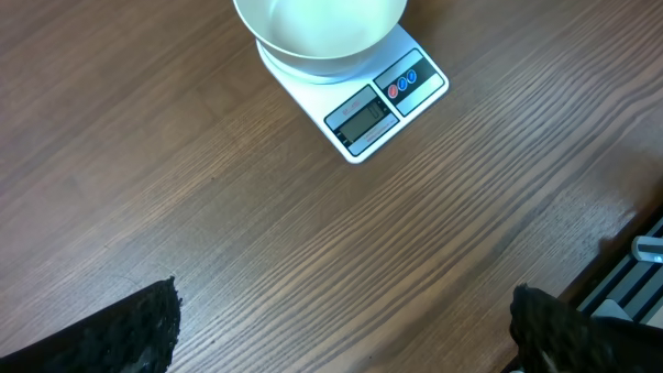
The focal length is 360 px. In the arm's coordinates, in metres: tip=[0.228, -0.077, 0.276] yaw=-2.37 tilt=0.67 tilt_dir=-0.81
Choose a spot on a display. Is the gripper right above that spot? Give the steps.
Display: at (365, 119)
Spot straight below the gripper: (347, 266)
Offset right in the picture ≈ 0.016 m
Offset up in the picture ≈ 0.159 m
Picture right, in the arm's axes = (cos(yaw), sin(yaw)) = (cos(-2.37), sin(-2.37)) = (-0.717, -0.697)
Picture up, in the arm's axes = (-sin(yaw), cos(yaw)) = (0.697, -0.717)
Move = offset right × picture right + offset up × picture up = 0.016 × (-0.717, -0.697) + 0.159 × (0.697, -0.717) = (0.099, -0.125) m
Goal = tip + move = (0.228, -0.077) + (0.099, -0.125) = (0.327, -0.202) m
Length of the move = √(0.099² + (-0.125)²) = 0.159 m
Lined up (within 0.02 m)? 0.159 ≥ 0.02, so no
